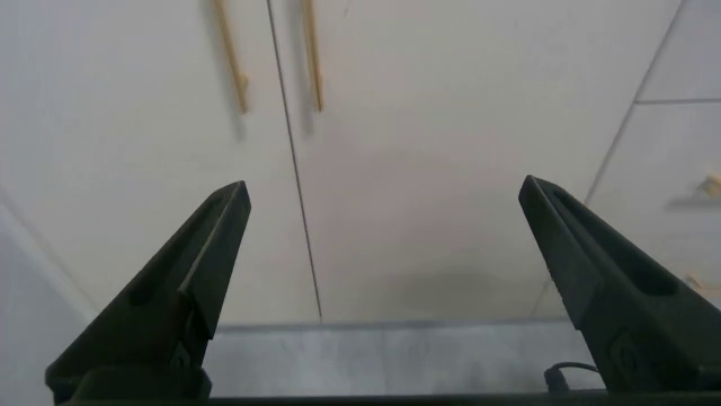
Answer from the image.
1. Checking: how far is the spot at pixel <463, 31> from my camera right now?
14.1 in
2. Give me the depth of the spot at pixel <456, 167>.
18.5 in
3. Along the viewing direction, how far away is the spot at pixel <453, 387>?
28.5 in
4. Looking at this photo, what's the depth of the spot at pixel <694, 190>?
20.5 in
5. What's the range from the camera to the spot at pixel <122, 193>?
18.6 in
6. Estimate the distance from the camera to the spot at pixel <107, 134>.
16.3 in
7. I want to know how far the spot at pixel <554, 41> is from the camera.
14.5 in
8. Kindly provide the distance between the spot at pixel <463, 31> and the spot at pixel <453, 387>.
25.5 in
